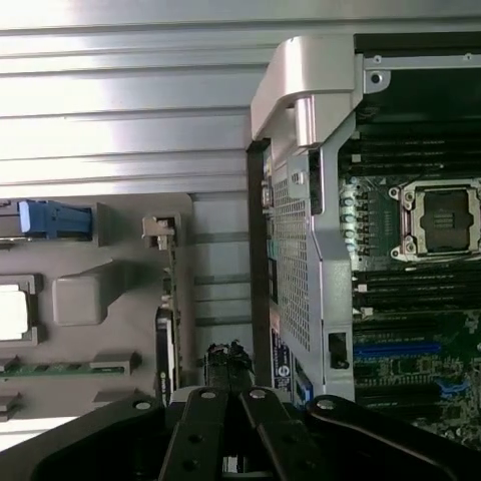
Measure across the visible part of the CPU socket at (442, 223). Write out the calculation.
Actual size: about 7.3 cm
Opposite edges: (441, 181), (444, 260)
Apparent size = sqrt((444 - 441)^2 + (260 - 181)^2) = 79 px
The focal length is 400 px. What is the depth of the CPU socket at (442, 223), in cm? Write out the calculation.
Distance from the camera = focal length * actual size / apparent size = 400 * 7.3 / 79 = 37.0 cm
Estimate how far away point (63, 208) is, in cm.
26.2
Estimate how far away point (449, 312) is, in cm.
36.5
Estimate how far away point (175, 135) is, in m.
0.371
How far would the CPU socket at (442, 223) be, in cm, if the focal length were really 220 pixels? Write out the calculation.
Distance from the camera = focal length * actual size / apparent size = 220 * 7.3 / 79 = 20.3 cm
